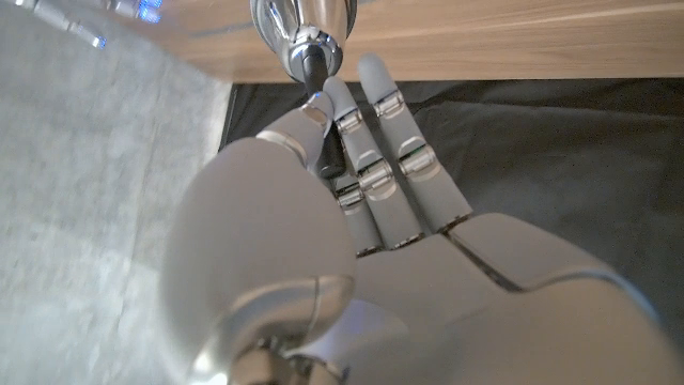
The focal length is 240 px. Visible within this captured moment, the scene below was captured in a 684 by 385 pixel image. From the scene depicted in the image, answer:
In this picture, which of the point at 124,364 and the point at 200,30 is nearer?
the point at 200,30

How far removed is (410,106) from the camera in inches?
24.18

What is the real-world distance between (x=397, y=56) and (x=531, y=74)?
0.900 ft

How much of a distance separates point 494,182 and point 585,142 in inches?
6.25

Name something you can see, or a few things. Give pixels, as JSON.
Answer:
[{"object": "silver bell", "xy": [305, 25]}]

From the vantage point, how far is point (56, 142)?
0.64 meters

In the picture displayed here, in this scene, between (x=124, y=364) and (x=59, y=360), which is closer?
(x=59, y=360)

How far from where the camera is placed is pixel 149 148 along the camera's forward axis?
2.686 ft

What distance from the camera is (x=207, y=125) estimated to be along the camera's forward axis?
3.188ft

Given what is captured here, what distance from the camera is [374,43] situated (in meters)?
0.51

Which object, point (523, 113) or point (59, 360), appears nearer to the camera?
point (523, 113)

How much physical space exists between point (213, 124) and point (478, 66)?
94.9cm

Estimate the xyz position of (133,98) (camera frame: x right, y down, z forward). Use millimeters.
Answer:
(-650, -293, 759)

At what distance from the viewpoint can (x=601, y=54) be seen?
1.304ft

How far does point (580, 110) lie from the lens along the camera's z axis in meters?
0.46

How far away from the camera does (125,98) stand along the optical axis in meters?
0.74

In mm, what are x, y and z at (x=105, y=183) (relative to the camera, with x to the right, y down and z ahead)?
(-718, -44, 738)

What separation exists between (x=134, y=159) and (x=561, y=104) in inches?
45.94
